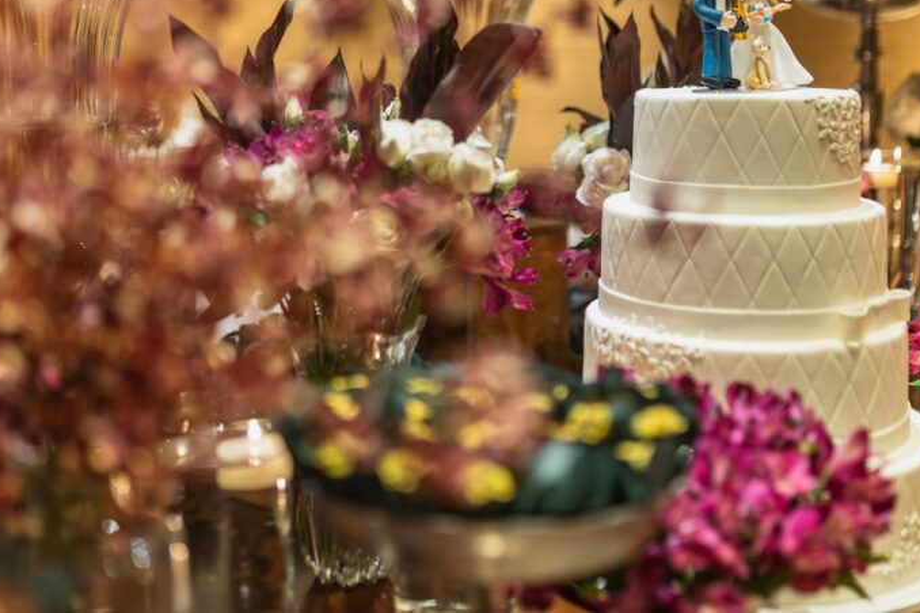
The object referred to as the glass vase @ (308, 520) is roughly 0.2 m long.
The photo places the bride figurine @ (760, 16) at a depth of 1.7 m.
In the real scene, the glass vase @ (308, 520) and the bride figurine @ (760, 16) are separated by 0.6 m, point to point.
